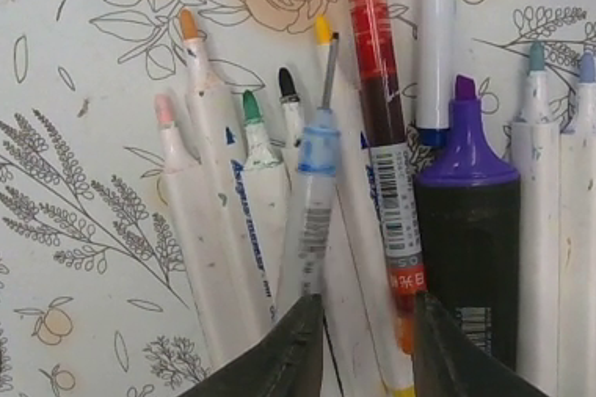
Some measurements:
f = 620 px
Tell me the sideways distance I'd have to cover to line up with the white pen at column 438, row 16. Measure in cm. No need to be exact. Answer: 2 centimetres right.
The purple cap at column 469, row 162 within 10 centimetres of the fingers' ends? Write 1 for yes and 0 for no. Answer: 1
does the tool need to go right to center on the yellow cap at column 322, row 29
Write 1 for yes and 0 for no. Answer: 0
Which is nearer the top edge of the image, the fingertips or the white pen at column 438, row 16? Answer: The white pen at column 438, row 16 is nearer the top of the image than the fingertips.
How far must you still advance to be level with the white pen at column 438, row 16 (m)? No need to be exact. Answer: It's 0.06 metres.
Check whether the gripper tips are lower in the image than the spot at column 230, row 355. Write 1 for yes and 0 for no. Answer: 0.
